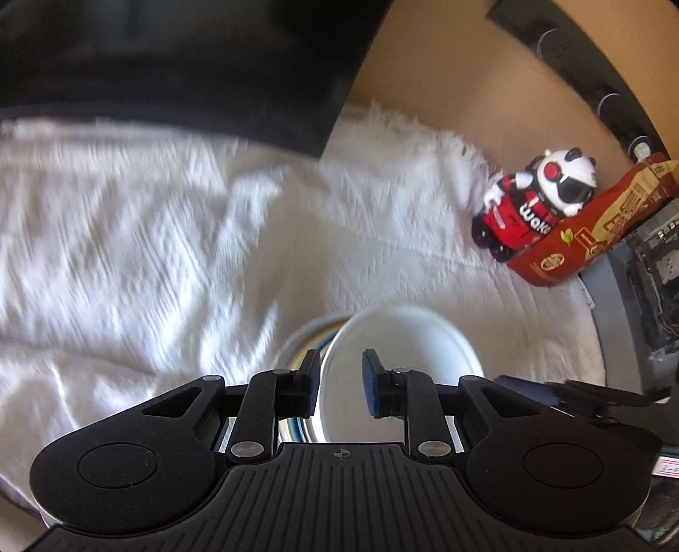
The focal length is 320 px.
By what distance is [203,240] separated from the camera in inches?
10.96

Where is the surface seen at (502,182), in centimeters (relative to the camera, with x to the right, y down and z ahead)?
(24.6, -14.7, 42.2)

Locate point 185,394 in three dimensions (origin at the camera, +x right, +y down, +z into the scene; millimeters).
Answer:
(-45, 34, 80)

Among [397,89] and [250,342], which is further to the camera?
[397,89]

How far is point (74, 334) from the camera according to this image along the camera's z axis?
219 millimetres

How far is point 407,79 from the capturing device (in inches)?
14.46

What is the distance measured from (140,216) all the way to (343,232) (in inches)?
9.35

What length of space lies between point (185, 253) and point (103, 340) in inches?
4.67

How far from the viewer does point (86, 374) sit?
0.206 m

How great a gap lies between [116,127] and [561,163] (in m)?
0.563

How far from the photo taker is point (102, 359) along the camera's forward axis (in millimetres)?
223

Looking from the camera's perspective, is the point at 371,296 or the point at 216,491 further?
the point at 371,296

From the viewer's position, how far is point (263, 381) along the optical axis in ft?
0.304

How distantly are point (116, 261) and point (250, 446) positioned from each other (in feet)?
0.896

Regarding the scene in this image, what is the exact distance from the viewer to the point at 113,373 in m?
0.220

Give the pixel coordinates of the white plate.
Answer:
(408, 340)

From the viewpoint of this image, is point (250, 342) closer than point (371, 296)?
Yes

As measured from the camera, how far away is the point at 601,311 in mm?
511
